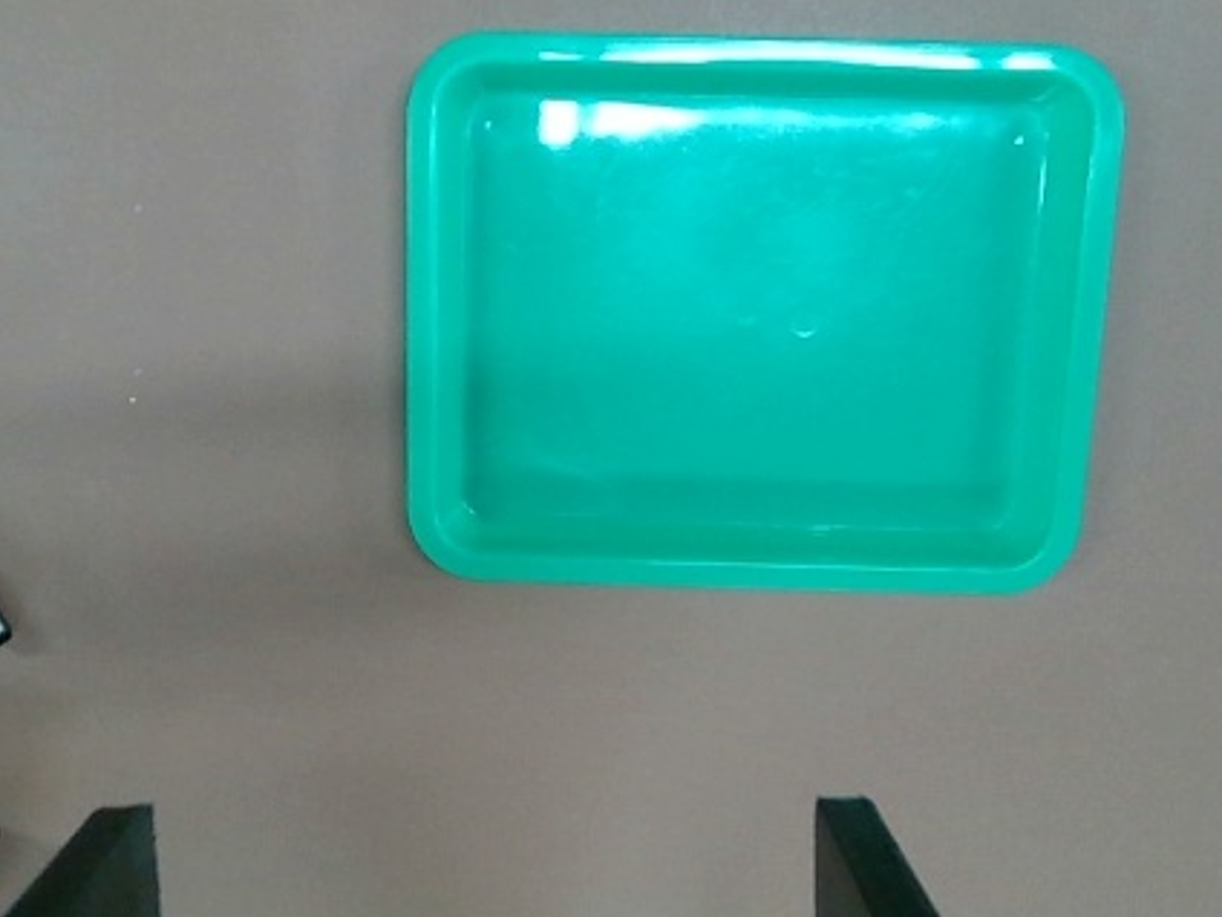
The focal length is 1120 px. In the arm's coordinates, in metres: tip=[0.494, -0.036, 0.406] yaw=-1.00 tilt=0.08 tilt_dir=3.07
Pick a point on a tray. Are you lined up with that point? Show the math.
Tray: at (756, 301)
Where the gripper would land: (567, 389)
Gap right in the image ≈ 0.095 m
Gap up in the image ≈ 0.045 m
Image right, in the arm's axes = (cos(yaw), sin(yaw)) = (cos(-1.00), sin(-1.00)) = (0.540, -0.841)
Image up, in the arm's axes = (-sin(yaw), cos(yaw)) = (0.841, 0.540)
Move = gap right · image right + gap up · image up = 0.095 · (0.540, -0.841) + 0.045 · (0.841, 0.540) = (0.089, -0.056) m
Target = tip + move = (0.494, -0.036) + (0.089, -0.056) = (0.583, -0.092) m
Distance to move = √(0.089² + (-0.056)²) = 0.105 m
Lined up (within 0.02 m)? 0.105 ≥ 0.02, so no
